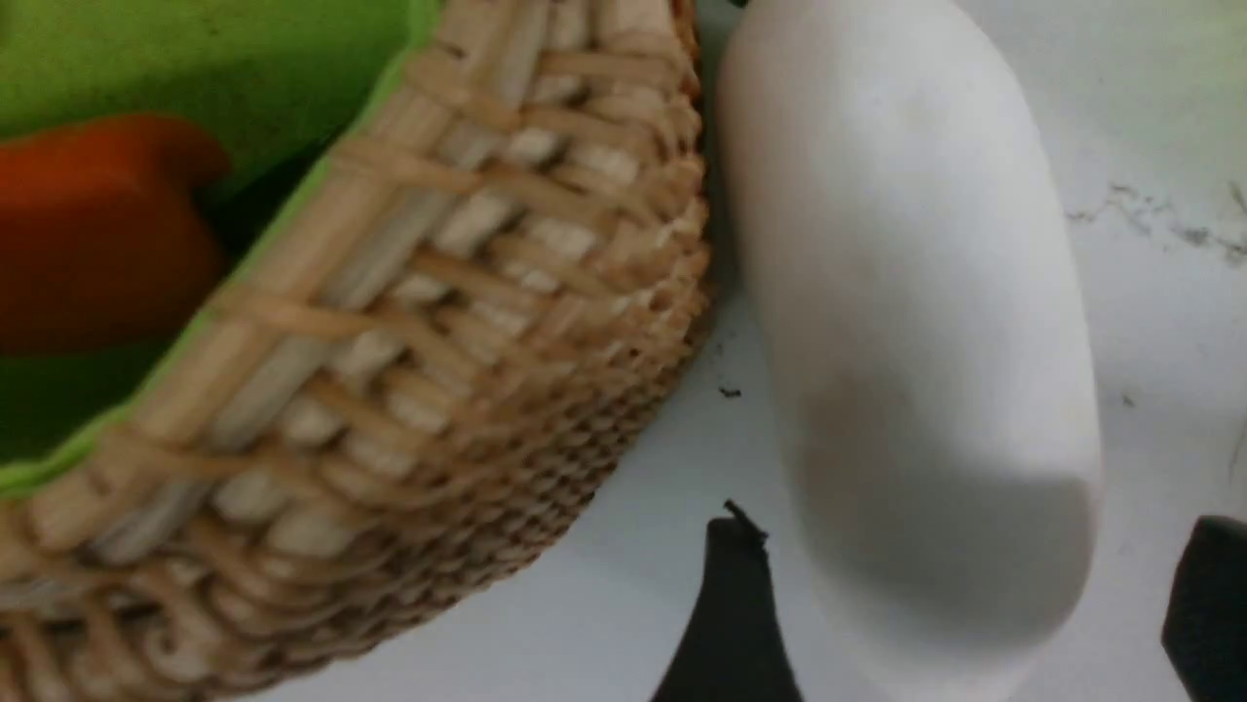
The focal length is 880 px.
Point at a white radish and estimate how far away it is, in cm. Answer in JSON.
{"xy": [906, 342], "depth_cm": 12.4}
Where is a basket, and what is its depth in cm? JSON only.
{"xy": [438, 342], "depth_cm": 7.2}
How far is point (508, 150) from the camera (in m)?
0.070
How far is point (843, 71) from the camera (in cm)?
13.0
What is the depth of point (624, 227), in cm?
8.4
